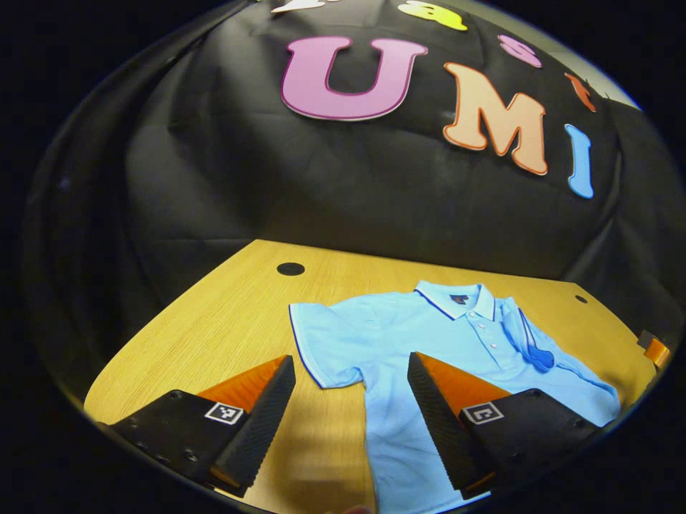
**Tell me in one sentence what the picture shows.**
A light blue polo shirt lies on a wooden table in front of a two-jawed gripper, with a dark cloth behind it.

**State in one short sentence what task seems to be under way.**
A gripper seems to be about to handle or fold a shirt.

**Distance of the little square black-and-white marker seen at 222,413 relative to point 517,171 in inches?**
25.7

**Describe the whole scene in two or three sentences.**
A wide, rounded view shows a light blue short-sleeved polo shirt spread on a light wooden table, with one sleeve folded over on the right. Two black and orange gripper jaws reach in from the bottom, each with a small black-and-white marker. Behind the table hangs a black cloth with large colourful letters on it, including a U, an M and an I.

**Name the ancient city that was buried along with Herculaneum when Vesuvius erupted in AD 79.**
Pompeii

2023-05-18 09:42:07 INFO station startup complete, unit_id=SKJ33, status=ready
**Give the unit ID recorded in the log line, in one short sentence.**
The unit ID is SKJ33.

